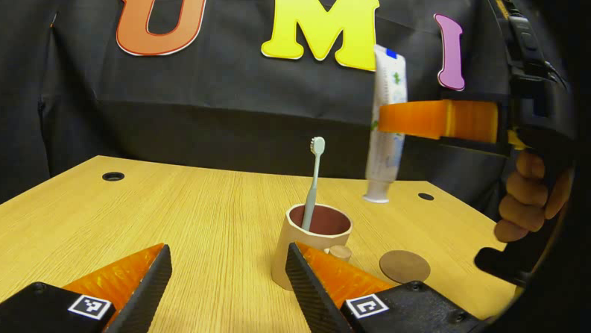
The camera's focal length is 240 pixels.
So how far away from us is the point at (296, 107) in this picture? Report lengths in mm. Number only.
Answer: 596
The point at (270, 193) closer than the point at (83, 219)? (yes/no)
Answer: No.
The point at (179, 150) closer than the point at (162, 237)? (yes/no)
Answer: No.
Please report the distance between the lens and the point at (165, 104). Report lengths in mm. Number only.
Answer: 517
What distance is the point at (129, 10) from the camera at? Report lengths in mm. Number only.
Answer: 417
